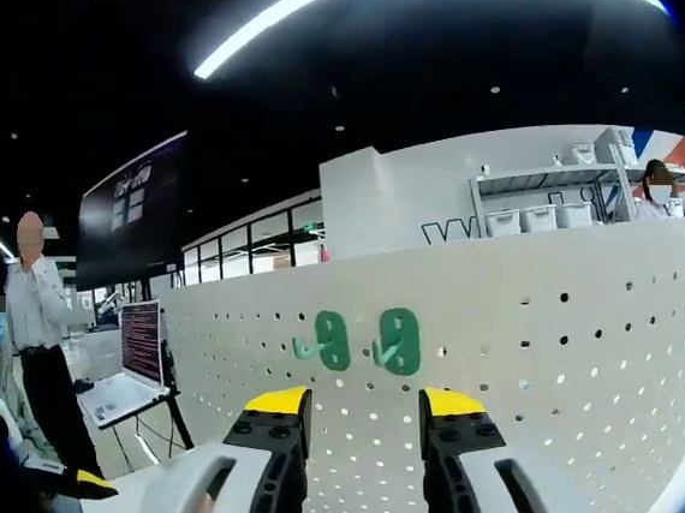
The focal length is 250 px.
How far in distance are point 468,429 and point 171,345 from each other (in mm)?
440

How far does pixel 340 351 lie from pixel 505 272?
4.74 inches

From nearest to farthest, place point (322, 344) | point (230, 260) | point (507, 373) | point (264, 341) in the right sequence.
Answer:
point (507, 373) < point (322, 344) < point (264, 341) < point (230, 260)

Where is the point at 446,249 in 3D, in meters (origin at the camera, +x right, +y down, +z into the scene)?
(0.059, -0.005, 0.138)

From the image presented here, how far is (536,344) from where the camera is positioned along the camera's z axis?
10.8 cm

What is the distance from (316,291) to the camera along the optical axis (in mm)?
182

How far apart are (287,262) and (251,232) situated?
996mm

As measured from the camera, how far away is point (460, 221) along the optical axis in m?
2.347

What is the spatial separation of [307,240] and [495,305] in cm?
393.0

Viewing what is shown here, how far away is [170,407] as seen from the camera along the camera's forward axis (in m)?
0.573

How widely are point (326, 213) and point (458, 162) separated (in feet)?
5.242

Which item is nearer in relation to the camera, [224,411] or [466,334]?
[466,334]

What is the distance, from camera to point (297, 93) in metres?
1.978

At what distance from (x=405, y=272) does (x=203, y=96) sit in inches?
99.39

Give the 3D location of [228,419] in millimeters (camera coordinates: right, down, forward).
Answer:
(-152, 207, 256)

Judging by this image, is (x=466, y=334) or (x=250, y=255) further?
(x=250, y=255)

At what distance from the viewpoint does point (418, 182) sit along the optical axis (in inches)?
101.62

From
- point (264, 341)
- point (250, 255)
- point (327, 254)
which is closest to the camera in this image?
point (264, 341)

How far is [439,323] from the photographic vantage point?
13.9 cm

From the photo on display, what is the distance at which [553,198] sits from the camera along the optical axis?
189.7 centimetres

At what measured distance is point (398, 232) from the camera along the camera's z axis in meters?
2.646

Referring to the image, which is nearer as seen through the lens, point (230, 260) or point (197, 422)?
point (197, 422)

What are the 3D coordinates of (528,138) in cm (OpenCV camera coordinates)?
(190.5, -128.7, 193.4)
